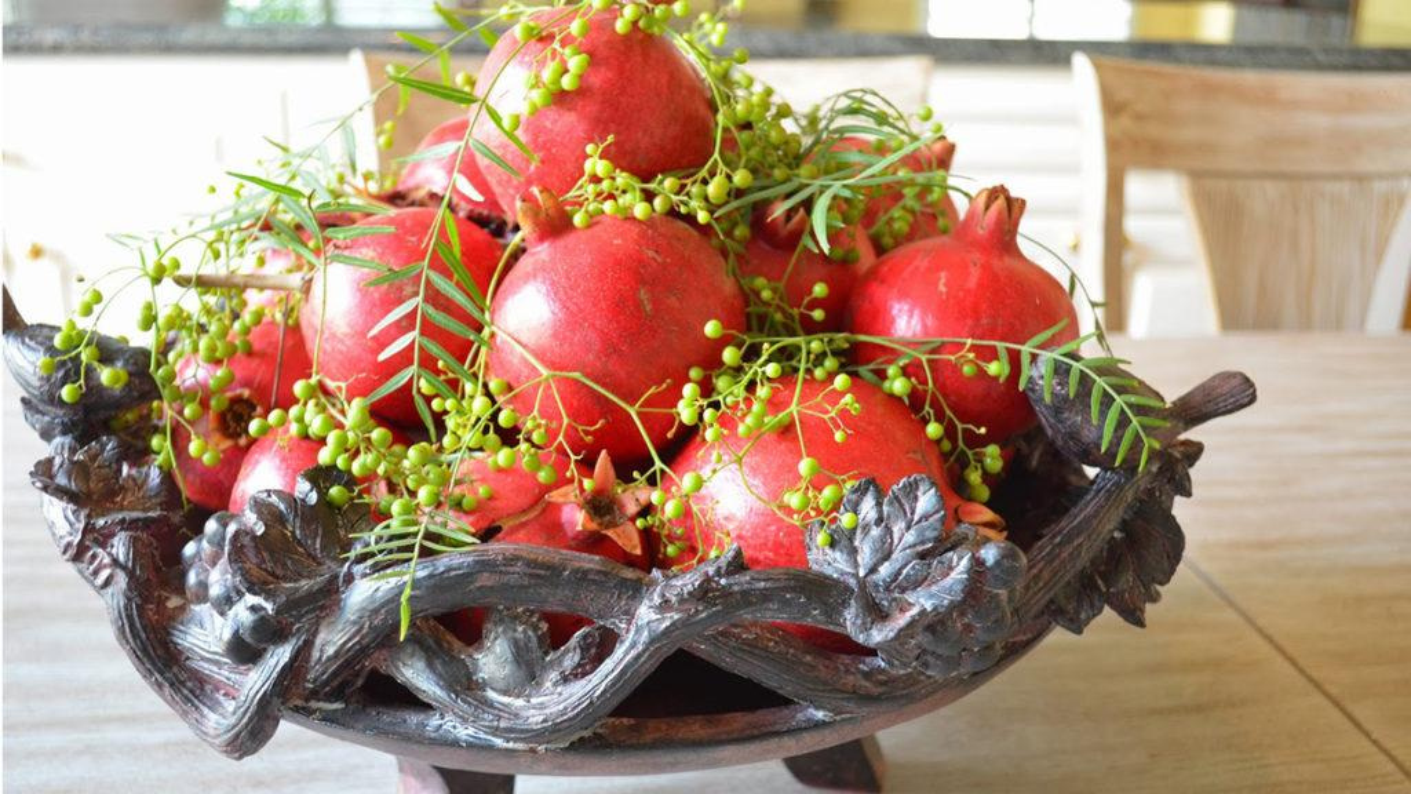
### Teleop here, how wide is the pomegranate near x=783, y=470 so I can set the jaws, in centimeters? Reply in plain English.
Width-wise, the pomegranate near x=783, y=470 comes in at 9.3 cm.

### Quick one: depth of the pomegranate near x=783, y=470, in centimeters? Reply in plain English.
The camera sees the pomegranate near x=783, y=470 at a depth of 64.8 cm.

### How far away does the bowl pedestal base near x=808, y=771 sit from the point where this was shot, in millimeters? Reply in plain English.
Seen from the camera, the bowl pedestal base near x=808, y=771 lies at a depth of 768 mm.

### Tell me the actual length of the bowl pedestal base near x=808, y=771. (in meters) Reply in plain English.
In the real world, the longest dimension of the bowl pedestal base near x=808, y=771 is about 0.182 m.

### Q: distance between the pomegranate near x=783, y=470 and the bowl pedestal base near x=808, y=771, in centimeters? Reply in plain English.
The real-world distance between the pomegranate near x=783, y=470 and the bowl pedestal base near x=808, y=771 is approximately 17.0 cm.

